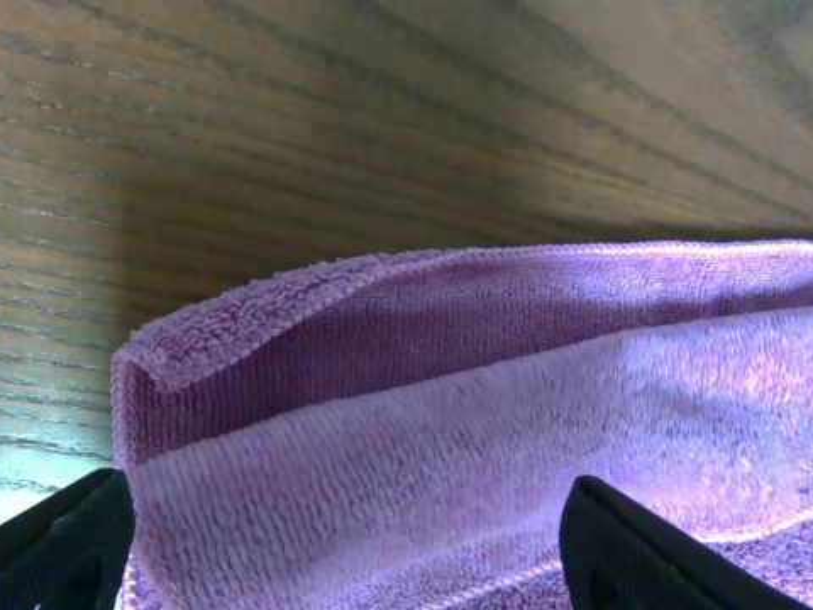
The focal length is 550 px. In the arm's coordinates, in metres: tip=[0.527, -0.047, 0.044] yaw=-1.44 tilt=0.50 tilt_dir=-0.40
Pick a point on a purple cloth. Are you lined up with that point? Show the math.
Purple cloth: pixel (370, 407)
Where the gripper would land: (310, 462)
Offset right in the image ~ 0.013 m
Offset up in the image ~ 0.010 m
Image right, in the arm's axes = (cos(yaw), sin(yaw)) = (cos(-1.44), sin(-1.44)) = (0.130, -0.991)
Image up, in the arm's axes = (-sin(yaw), cos(yaw)) = (0.991, 0.130)
Move = offset right * image right + offset up * image up = 0.013 * (0.130, -0.991) + 0.010 * (0.991, 0.130) = (0.012, -0.012) m
Target = tip + move = (0.527, -0.047) + (0.012, -0.012) = (0.539, -0.059) m
Length of the move = sqrt(0.012**2 + (-0.012)**2) = 0.017 m
Lined up (within 0.02 m)? 0.017 < 0.02, so yes
